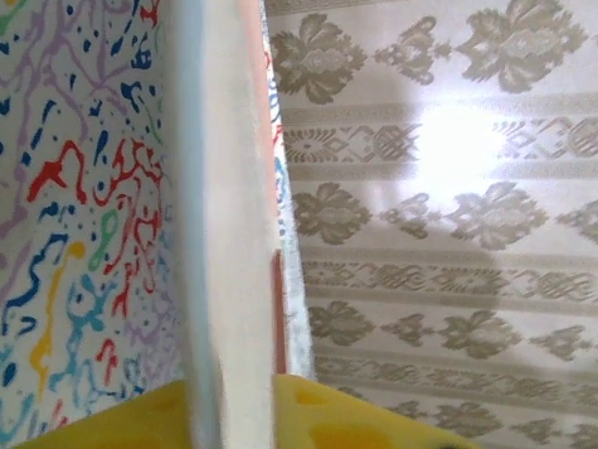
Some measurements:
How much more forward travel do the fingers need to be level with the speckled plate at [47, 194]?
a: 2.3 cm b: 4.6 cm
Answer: b
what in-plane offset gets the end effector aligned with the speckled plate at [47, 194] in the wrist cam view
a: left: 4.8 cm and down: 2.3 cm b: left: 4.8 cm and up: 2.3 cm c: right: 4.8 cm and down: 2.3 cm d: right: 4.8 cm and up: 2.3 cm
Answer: b
